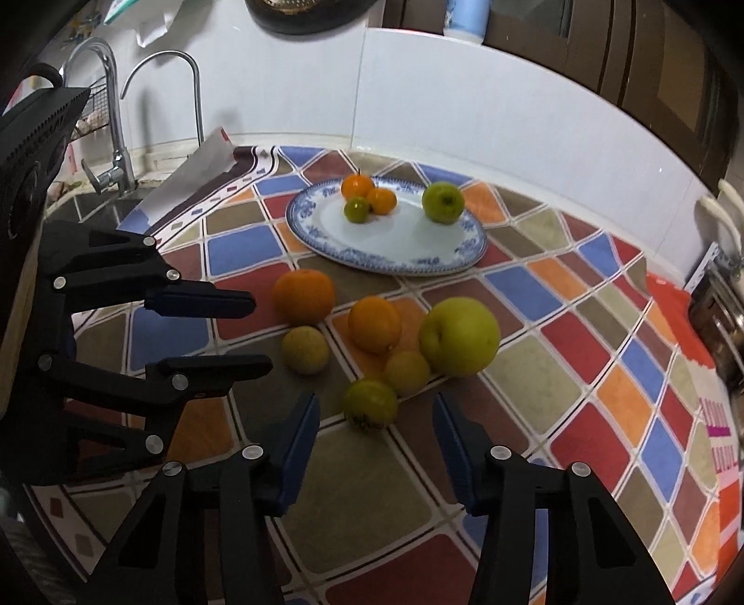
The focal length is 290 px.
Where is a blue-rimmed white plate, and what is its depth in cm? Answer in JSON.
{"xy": [401, 242], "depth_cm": 27.6}
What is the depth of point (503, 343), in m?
0.205
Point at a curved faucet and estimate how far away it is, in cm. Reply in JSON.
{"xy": [200, 127], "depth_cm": 29.7}
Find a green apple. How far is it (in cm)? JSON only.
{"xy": [458, 334], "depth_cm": 15.0}
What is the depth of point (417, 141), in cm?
35.7
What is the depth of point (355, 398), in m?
0.137
